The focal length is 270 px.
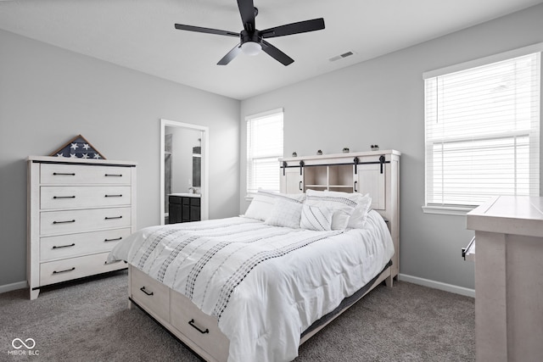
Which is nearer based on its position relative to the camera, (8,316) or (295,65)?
(8,316)

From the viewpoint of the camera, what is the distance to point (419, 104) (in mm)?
3084

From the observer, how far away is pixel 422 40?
303 cm

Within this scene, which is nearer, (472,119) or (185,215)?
(472,119)

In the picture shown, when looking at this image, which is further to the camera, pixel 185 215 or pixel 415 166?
pixel 185 215

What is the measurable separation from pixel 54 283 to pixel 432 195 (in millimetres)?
4177

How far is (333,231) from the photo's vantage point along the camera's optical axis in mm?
2512

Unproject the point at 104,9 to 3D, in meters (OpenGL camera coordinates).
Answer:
(-1.53, 1.58, -2.48)

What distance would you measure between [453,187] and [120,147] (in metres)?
4.15

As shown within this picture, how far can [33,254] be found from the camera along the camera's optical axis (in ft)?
8.77

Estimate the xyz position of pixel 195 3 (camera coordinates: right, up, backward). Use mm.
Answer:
(-673, 1571, -2385)

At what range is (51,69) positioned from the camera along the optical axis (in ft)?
10.3

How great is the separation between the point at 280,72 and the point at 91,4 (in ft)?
7.50

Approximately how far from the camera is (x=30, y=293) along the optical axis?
2.66 meters

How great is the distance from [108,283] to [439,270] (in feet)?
12.2

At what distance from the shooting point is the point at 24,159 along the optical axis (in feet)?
9.80

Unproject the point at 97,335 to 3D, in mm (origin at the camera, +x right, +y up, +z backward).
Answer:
(-1315, -1165, -2031)

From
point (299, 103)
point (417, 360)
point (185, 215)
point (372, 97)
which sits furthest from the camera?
point (185, 215)

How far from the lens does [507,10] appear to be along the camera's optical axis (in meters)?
2.51

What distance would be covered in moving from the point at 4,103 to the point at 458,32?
4.87m

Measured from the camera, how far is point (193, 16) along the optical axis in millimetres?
2570

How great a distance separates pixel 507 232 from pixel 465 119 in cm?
261

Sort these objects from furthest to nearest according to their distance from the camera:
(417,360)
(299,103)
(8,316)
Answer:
1. (299,103)
2. (8,316)
3. (417,360)
